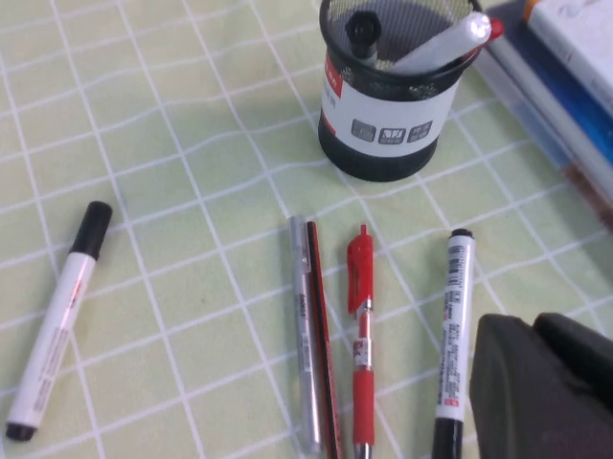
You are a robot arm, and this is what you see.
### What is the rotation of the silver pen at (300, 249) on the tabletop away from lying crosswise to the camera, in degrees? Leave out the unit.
86

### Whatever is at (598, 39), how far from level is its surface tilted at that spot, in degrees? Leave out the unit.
4

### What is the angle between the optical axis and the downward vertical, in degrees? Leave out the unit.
29

